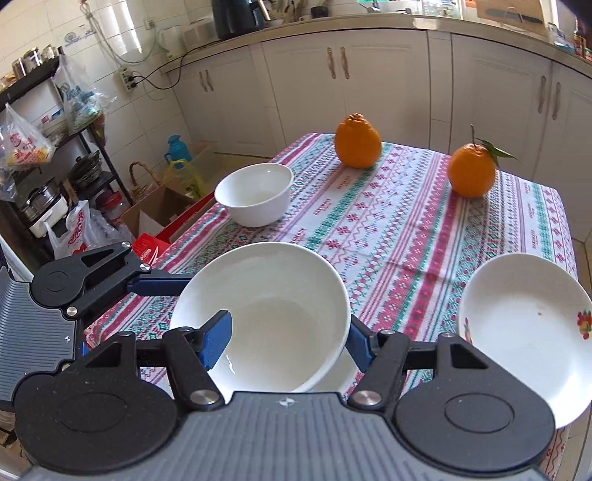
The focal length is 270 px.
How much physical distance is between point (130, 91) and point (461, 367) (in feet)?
6.277

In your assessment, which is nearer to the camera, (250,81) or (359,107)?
(359,107)

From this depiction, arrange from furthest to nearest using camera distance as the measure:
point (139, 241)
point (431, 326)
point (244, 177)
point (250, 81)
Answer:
1. point (250, 81)
2. point (139, 241)
3. point (244, 177)
4. point (431, 326)

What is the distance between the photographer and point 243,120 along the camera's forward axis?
1439mm

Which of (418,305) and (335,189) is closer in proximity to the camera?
(418,305)

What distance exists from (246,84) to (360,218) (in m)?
1.239

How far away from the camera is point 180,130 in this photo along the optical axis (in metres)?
1.688

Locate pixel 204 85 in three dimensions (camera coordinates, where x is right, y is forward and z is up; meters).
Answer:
(-0.491, 1.376, 1.008)

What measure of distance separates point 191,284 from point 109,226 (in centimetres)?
112.7

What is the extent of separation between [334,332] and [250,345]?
0.182ft

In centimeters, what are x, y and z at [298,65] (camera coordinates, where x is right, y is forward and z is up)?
(5.4, 100.8, 82.9)

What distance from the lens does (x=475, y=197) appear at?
33.7 centimetres

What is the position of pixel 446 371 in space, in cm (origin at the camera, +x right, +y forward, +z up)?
(4.3, 6.1, -3.2)

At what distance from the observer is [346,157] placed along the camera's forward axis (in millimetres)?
430

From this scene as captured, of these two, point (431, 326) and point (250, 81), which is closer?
point (431, 326)

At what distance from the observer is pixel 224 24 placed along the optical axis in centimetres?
99.7

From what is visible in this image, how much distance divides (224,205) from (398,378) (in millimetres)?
312

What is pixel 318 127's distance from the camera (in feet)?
3.958

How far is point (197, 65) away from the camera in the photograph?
1276 mm

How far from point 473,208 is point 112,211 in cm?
153.9

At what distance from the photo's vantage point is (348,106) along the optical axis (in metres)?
1.038

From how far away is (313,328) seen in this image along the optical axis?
0.154 m

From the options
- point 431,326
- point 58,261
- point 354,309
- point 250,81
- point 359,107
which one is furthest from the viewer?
point 250,81
